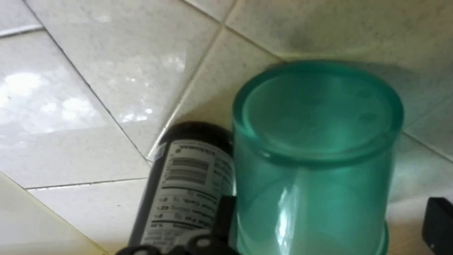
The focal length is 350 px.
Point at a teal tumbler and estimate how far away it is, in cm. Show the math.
Location: (318, 113)
Endpoints: (236, 175), (391, 175)
Apparent span = 391 - 236 = 155 px
Actual span ~ 6.7 cm
Depth = focal length * actual span / apparent span = 350 * 6.7 / 155 = 15.1 cm
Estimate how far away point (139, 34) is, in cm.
14.9
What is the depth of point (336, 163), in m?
0.129
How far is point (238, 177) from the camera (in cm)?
15.7
